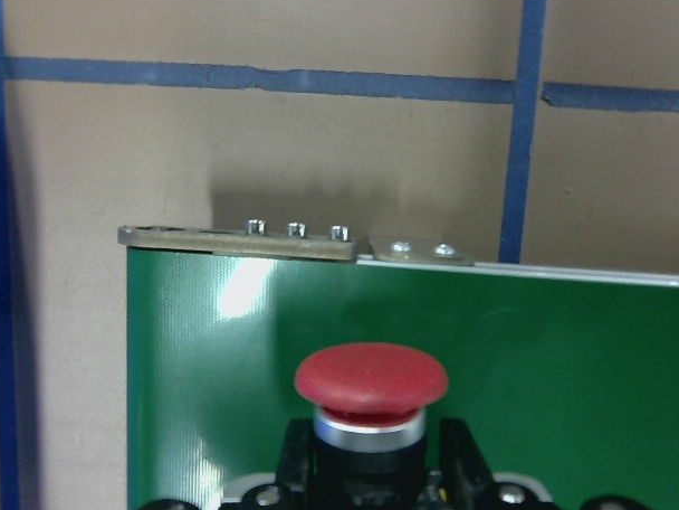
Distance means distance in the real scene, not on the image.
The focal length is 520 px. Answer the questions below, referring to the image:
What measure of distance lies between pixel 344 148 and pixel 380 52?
0.044 meters

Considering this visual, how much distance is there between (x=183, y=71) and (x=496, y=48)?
139 mm

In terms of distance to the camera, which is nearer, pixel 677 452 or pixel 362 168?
pixel 677 452

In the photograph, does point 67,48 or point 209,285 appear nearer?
point 209,285

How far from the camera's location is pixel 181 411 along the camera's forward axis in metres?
0.180

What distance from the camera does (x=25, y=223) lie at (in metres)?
0.247

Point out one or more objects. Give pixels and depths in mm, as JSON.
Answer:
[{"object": "red-capped black-bodied push-button switch", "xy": [372, 379], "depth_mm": 140}]

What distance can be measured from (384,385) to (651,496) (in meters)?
0.118

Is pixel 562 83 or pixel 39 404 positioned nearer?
pixel 562 83

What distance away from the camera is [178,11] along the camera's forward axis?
230mm

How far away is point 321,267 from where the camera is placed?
17.2cm

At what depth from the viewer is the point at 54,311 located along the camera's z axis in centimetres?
25.2

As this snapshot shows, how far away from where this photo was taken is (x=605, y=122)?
9.00 inches

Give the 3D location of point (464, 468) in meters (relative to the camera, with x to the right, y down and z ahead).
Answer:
(0.031, 0.053, 0.128)

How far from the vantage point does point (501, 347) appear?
0.572 ft

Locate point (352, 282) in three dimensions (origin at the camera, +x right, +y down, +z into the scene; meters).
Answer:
(0.004, 0.009, 0.173)

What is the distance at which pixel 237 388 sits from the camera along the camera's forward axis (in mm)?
179

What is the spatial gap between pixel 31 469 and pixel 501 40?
30.8 centimetres
